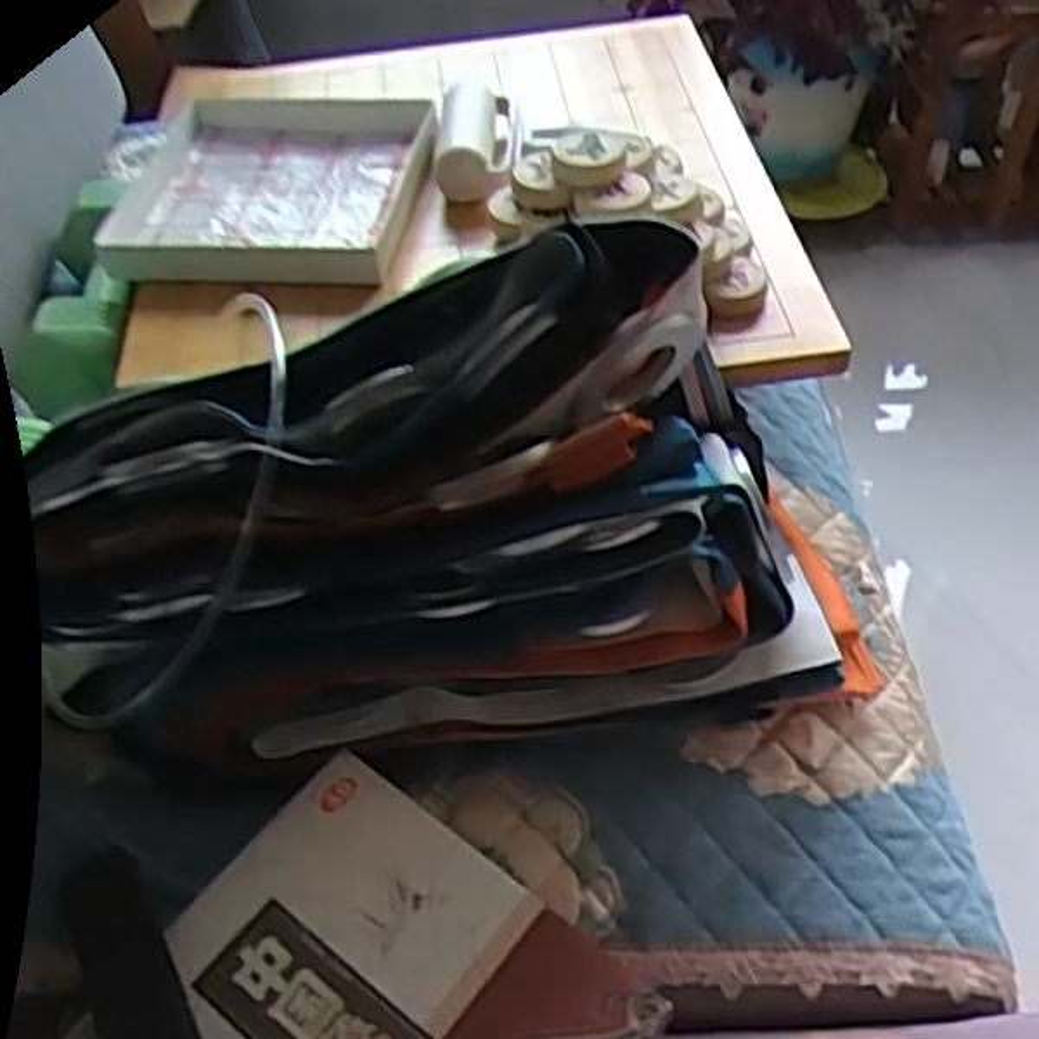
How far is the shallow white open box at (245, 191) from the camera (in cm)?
78.6
